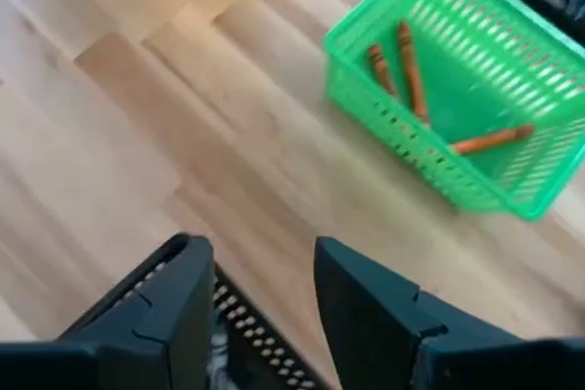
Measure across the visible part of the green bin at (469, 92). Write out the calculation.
Real size ≈ 15.3 cm
Edges: (359, 2), (576, 170)
Size in pixels = √((576 - 359)² + (170 - 2)²) = 274 px
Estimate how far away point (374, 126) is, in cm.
27.4
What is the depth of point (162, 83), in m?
0.292
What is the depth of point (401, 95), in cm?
29.6
